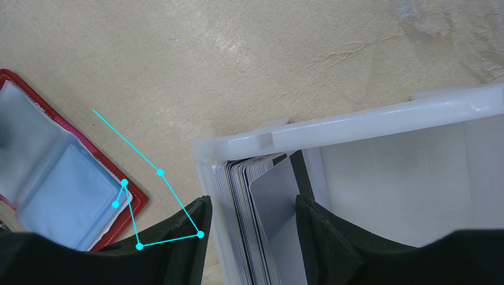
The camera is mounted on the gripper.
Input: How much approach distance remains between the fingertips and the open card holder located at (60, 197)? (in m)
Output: About 0.031 m.
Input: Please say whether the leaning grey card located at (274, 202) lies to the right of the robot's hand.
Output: Yes.
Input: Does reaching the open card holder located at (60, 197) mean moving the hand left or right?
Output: Left.
